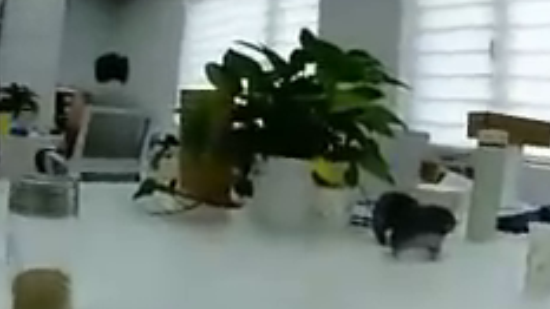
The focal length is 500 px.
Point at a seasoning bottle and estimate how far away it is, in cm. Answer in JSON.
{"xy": [41, 201], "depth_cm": 33.6}
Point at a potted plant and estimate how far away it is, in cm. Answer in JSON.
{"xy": [303, 107], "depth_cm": 82.8}
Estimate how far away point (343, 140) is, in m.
0.878
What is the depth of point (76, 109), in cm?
260.3
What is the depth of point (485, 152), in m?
0.868
